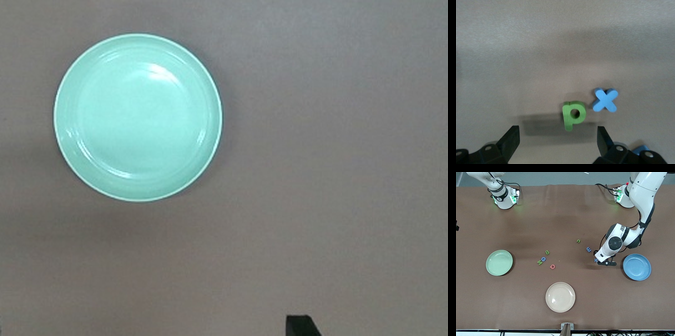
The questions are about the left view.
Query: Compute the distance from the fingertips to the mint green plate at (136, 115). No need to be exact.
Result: 0.44 m.
